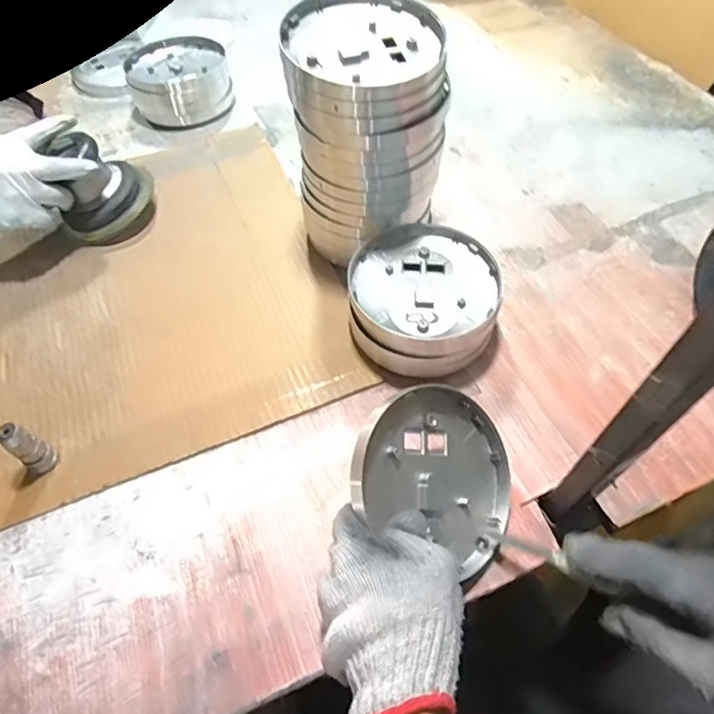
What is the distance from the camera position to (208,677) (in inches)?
13.83

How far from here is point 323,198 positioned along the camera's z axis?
1.636 feet

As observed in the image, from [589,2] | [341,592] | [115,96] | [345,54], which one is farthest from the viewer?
[589,2]

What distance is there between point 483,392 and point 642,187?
1.193 feet

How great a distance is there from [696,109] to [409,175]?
48.7cm

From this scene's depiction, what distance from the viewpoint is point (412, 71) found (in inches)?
16.98

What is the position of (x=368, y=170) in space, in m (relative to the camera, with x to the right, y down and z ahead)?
(0.010, -0.170, 0.473)

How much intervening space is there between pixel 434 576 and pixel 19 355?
435 millimetres

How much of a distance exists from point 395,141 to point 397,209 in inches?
2.60

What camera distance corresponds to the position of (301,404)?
1.523 ft

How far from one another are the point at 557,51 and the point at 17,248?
0.79 metres

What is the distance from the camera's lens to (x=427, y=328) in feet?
1.49

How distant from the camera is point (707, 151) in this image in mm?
652

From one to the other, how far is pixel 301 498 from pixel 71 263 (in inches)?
14.53

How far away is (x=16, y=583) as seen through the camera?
386mm

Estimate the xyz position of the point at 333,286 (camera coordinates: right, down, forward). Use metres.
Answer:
(-0.024, -0.073, 0.537)

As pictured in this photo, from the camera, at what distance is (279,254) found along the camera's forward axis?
0.57 m

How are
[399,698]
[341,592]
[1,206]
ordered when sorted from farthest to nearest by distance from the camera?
[1,206]
[341,592]
[399,698]

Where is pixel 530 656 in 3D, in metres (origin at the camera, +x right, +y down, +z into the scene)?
(0.202, 0.349, 0.606)

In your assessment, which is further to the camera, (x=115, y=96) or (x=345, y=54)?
(x=115, y=96)

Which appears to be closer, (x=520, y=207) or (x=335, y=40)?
(x=335, y=40)

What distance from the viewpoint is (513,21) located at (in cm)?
84.7
